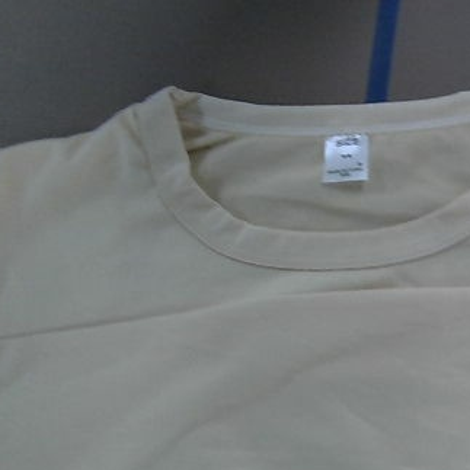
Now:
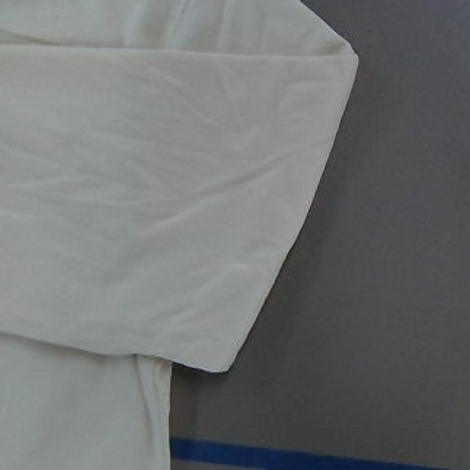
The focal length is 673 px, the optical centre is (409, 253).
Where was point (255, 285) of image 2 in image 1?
out of view
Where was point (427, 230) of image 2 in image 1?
out of view
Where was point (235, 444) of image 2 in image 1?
out of view
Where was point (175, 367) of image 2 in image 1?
out of view
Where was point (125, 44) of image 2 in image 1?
out of view
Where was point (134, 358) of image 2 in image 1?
out of view
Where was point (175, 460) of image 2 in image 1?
out of view
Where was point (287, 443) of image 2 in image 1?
out of view
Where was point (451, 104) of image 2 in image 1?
out of view
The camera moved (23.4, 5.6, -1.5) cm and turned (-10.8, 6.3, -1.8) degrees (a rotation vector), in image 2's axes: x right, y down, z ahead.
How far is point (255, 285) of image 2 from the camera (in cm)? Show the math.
Match in image 1: out of view, so can't triangulate
Depth: about 30.4 cm
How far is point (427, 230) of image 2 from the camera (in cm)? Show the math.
Match in image 1: out of view, so can't triangulate
Depth: about 31.6 cm
